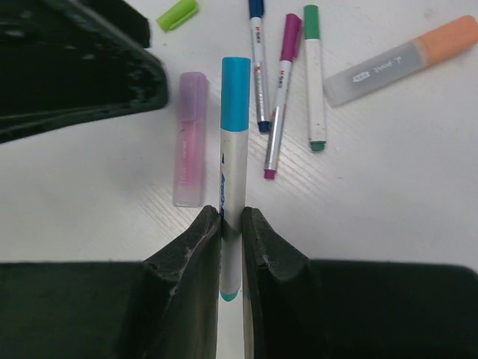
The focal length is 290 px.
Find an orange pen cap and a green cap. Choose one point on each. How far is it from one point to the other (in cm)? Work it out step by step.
Orange pen cap: pixel (455, 37), depth ≈ 21.6 cm
Green cap: pixel (176, 15), depth ≈ 26.4 cm
Offset in the image plane ≈ 22.2 cm
Depth offset = 26.4 - 21.6 = 4.8 cm
Distance = √(offset in the image plane² + depth offset²) = √(22.2² + 4.8²) = 22.7 cm
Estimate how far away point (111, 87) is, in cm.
8.0
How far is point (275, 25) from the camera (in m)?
0.256
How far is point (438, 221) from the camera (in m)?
0.223
